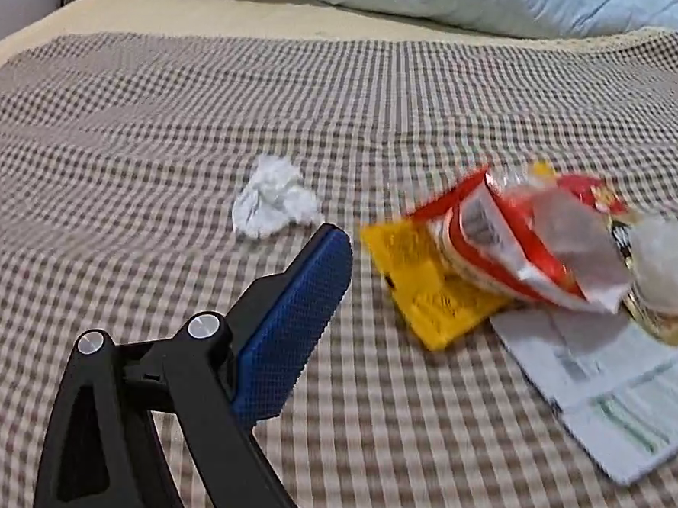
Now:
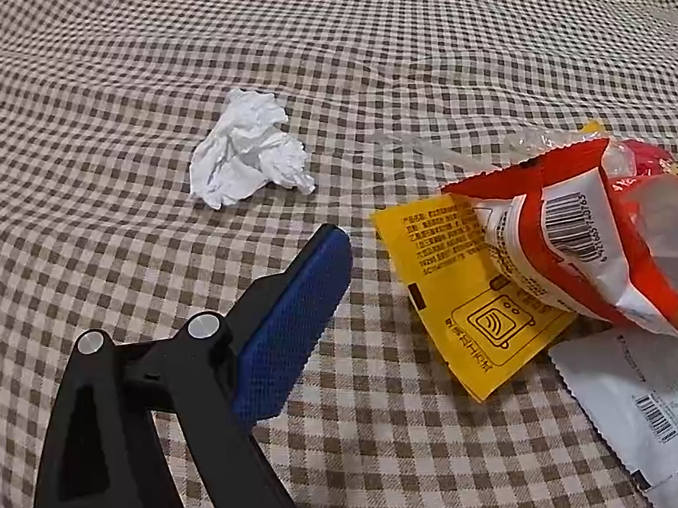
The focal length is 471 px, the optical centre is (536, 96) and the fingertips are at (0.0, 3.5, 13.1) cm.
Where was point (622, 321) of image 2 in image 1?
[550, 303]
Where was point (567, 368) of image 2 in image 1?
[505, 332]
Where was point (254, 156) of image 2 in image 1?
[279, 203]
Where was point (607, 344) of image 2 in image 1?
[537, 317]
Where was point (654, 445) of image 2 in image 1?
[570, 385]
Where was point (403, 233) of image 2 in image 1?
[381, 246]
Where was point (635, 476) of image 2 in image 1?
[553, 406]
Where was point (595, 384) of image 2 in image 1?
[525, 343]
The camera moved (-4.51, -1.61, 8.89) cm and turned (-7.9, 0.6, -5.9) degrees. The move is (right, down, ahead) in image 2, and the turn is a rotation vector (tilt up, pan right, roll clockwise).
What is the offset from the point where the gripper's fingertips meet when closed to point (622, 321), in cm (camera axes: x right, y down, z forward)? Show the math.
Match in image 1: (550, 303)
Lens distortion: too large to triangulate
Depth by eye ~ 17.0 cm
Right of the camera ~ 3.4 cm
Down from the camera ~ 9.0 cm
Offset = (right, down, depth) - fingertips = (3.4, 9.0, 17.0) - (0.0, 3.5, 13.1) = (3.4, 5.5, 3.9) cm
If I closed now, would that point be between the fingertips? no
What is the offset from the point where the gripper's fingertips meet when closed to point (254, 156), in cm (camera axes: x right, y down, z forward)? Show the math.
Match in image 1: (279, 203)
Lens distortion: too large to triangulate
Depth by eye ~ 23.0 cm
Right of the camera ~ -16.0 cm
Down from the camera ~ 3.4 cm
Offset = (right, down, depth) - fingertips = (-16.0, 3.4, 23.0) - (0.0, 3.5, 13.1) = (-16.0, -0.1, 9.9) cm
If I closed now, would that point be between the fingertips? no
